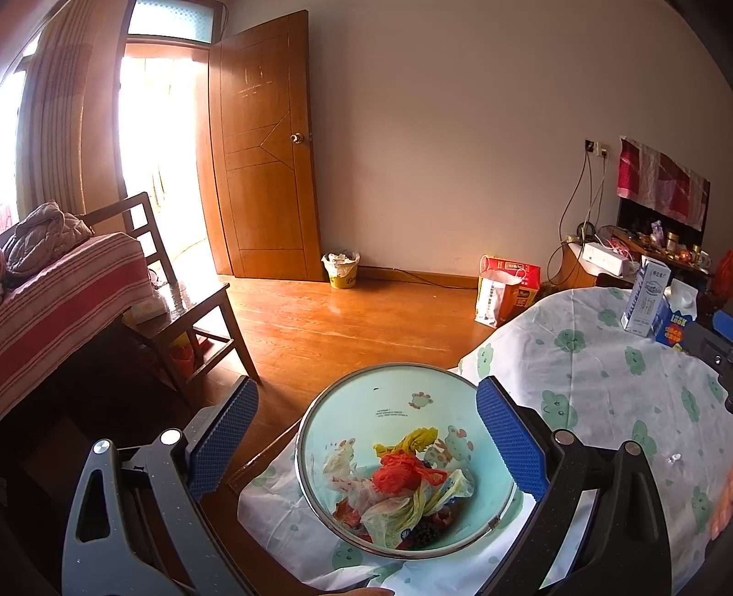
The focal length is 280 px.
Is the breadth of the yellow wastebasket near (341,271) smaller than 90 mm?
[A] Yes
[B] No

B

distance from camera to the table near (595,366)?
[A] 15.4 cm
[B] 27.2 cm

B

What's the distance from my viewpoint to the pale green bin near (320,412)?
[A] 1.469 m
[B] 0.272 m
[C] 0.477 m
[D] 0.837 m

B

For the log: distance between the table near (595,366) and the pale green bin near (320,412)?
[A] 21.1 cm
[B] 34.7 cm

B

